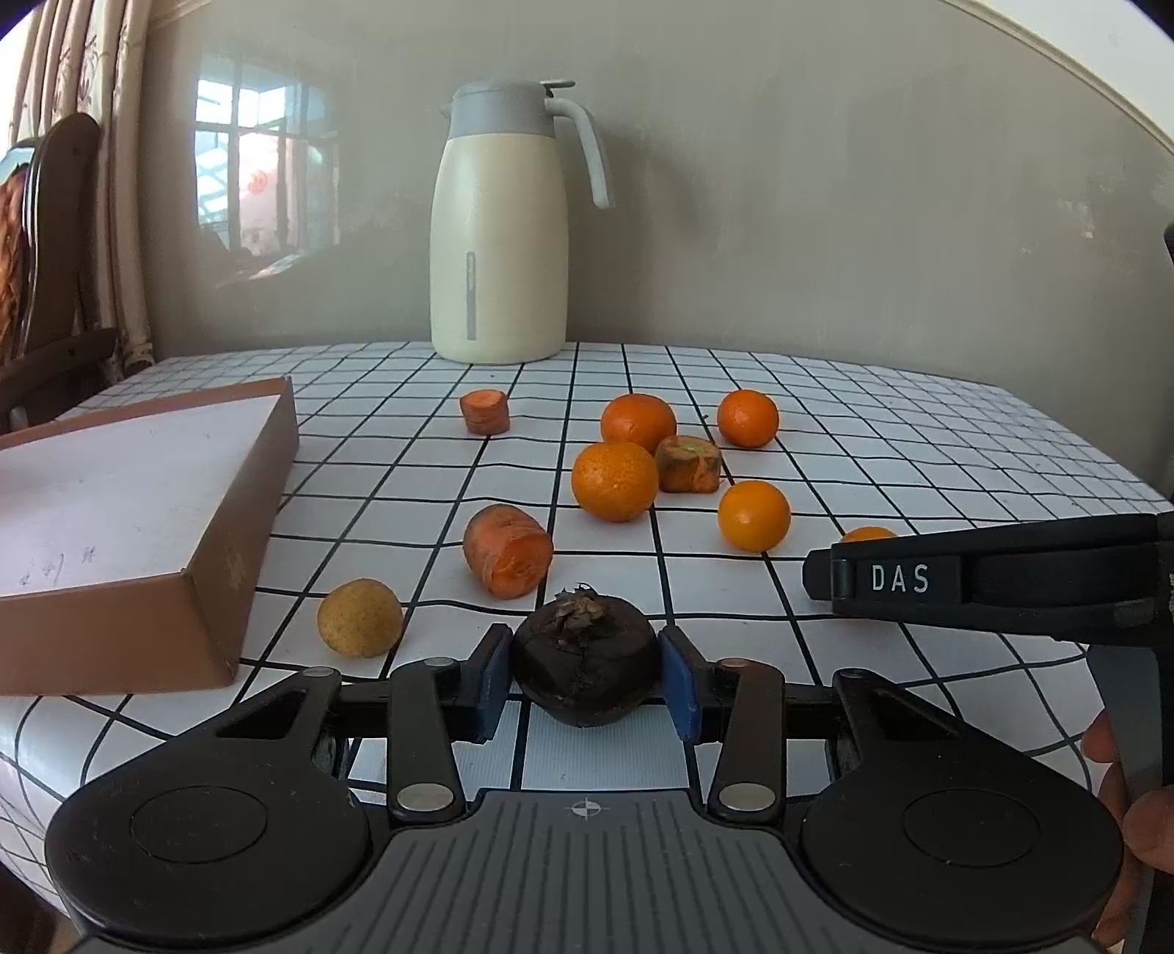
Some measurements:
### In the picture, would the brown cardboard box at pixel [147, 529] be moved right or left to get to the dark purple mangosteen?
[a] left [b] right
[b] right

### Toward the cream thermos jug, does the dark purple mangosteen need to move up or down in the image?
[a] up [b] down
[a] up

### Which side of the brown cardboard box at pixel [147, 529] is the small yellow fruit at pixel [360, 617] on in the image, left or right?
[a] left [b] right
[b] right

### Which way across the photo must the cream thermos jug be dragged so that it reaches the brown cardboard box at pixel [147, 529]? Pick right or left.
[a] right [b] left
[b] left

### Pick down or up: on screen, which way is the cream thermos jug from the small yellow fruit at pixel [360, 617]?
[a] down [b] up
[b] up

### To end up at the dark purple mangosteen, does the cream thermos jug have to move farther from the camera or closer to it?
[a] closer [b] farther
[a] closer

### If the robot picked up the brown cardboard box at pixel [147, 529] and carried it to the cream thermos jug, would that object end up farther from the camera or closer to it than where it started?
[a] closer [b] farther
[b] farther

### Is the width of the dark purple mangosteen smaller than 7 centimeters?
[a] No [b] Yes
[b] Yes

